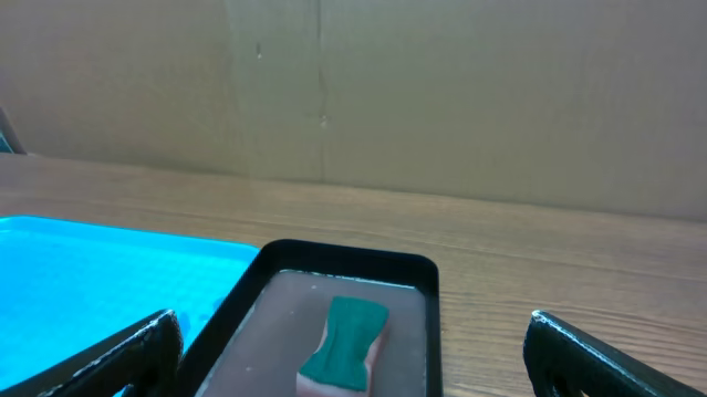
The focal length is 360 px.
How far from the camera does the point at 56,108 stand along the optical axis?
0.739 metres

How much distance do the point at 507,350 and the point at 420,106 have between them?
368 mm

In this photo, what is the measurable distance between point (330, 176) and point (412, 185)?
14.6 cm

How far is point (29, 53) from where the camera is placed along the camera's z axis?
0.687 metres

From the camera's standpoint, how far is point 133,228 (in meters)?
0.500

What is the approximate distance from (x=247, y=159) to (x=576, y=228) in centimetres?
55.6

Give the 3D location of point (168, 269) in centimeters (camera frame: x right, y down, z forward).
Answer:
(-21.5, 8.2, 41.4)

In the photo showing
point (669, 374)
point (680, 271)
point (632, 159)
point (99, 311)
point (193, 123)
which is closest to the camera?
point (669, 374)

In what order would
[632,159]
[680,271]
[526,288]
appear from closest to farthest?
[526,288] < [680,271] < [632,159]

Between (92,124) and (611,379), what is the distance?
2.968 feet

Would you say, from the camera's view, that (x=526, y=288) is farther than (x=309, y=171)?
No

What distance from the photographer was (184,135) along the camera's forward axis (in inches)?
26.62

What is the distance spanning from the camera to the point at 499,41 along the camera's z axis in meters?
0.497

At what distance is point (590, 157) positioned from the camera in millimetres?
548

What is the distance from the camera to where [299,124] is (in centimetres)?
61.2

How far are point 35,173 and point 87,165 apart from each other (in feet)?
0.275

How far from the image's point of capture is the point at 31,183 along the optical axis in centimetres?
63.8

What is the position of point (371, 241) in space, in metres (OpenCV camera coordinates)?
(0.024, 0.058, 0.482)

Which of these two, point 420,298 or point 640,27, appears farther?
point 640,27

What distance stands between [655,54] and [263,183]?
61.3 centimetres

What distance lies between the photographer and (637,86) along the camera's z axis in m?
0.491

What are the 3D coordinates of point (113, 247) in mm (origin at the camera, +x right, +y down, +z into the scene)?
(-308, 62, 454)

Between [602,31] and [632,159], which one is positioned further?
[632,159]
